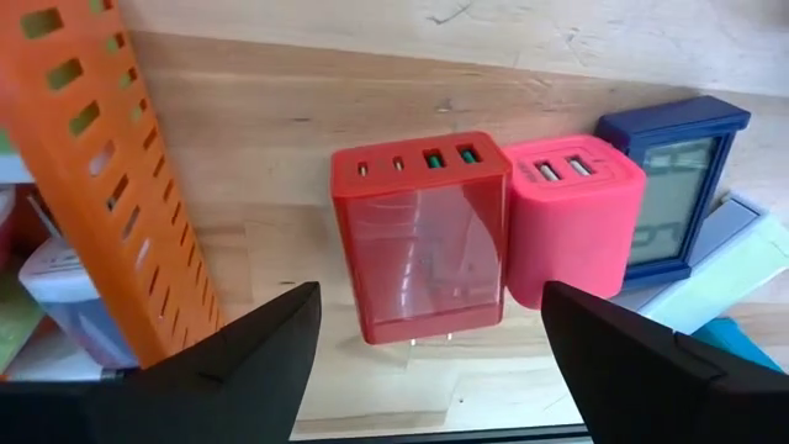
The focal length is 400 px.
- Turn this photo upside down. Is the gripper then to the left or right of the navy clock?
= right
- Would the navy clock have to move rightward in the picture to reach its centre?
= no
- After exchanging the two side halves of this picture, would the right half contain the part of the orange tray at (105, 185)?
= yes
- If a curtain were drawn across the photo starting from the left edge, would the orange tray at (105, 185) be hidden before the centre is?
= yes
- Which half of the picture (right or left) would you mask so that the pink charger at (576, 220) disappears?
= right
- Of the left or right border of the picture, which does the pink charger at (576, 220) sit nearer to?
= right
